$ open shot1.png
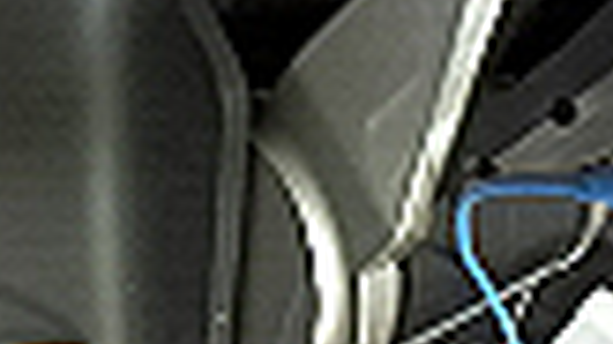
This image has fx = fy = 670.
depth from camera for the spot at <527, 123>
19.2 cm
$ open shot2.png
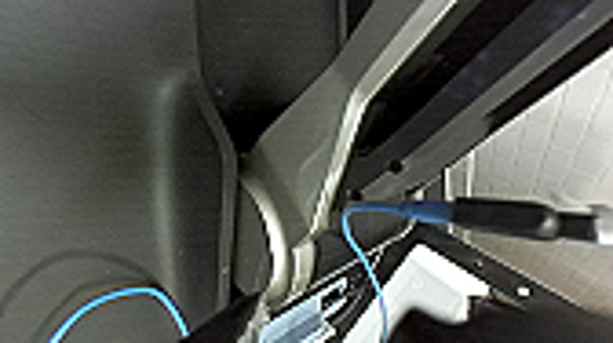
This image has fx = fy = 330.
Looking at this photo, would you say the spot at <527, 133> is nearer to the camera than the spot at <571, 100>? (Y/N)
N
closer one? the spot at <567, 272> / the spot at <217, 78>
The spot at <217, 78>
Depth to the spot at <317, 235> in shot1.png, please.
23.4 cm
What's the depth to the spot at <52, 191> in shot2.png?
19.5 cm
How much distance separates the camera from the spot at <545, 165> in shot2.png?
111.9 cm
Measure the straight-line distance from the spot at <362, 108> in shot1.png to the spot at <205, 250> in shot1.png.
8.6 cm
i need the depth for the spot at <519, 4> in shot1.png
19.3 cm
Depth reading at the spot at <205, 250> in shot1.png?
25.8 cm
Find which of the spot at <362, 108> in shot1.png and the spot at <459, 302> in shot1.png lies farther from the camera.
The spot at <459, 302> in shot1.png
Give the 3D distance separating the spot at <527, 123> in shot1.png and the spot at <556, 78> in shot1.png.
1.6 cm
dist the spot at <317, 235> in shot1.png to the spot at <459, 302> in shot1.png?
8.7 cm
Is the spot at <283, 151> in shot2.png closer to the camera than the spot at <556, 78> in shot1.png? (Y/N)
N
